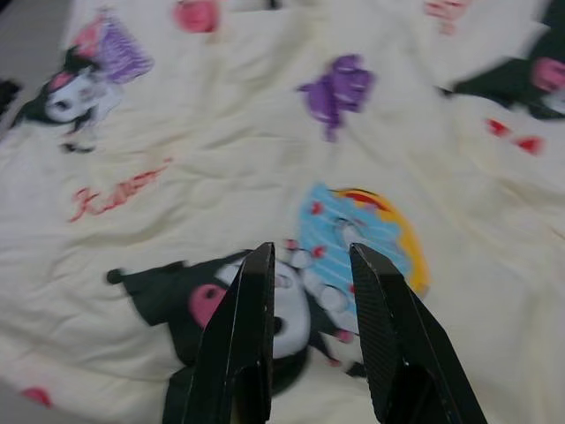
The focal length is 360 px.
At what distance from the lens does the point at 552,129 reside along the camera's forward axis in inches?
14.49

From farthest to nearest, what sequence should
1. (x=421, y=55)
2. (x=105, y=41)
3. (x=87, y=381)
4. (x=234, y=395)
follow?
(x=105, y=41) > (x=421, y=55) > (x=87, y=381) > (x=234, y=395)

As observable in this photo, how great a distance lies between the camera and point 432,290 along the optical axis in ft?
1.083

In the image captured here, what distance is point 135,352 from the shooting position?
1.218 feet

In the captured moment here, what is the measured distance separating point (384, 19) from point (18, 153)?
1.782 feet

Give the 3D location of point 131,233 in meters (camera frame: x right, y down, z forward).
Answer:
(-0.174, 0.023, 0.422)

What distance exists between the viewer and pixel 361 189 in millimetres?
384

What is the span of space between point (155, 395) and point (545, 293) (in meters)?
0.369

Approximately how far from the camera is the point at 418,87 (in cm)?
42.2

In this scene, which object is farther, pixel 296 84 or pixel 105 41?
pixel 105 41

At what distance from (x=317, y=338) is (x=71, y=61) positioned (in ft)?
1.829

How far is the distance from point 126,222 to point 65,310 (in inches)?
4.47

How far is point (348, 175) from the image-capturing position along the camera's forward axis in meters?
0.396

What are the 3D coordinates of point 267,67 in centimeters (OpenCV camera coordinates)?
(-1.8, -19.5, 48.2)

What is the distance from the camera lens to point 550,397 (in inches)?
11.11

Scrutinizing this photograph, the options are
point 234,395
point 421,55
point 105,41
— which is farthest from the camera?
point 105,41

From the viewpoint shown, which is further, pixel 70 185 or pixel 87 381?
pixel 70 185

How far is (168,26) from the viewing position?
54.1 centimetres

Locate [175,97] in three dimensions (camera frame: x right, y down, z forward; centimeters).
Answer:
(-14.6, -16.0, 49.6)

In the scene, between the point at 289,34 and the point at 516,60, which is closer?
the point at 516,60

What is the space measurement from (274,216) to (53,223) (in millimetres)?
286

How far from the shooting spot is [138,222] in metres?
0.428

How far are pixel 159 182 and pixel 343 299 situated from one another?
0.881 ft
